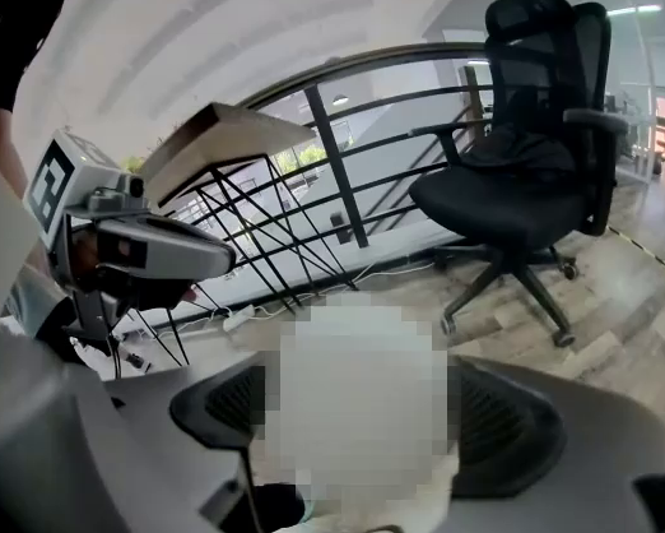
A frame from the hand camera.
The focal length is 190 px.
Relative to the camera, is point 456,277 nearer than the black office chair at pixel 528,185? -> nope
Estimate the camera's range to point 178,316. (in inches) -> 53.9 inches or so.
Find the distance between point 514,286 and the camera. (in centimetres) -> Somewhere near 58.6 centimetres.
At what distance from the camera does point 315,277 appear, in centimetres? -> Somewhere near 108.0 centimetres.
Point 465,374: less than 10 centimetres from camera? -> yep
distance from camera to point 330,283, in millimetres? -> The camera is 1080 millimetres from point 330,283.
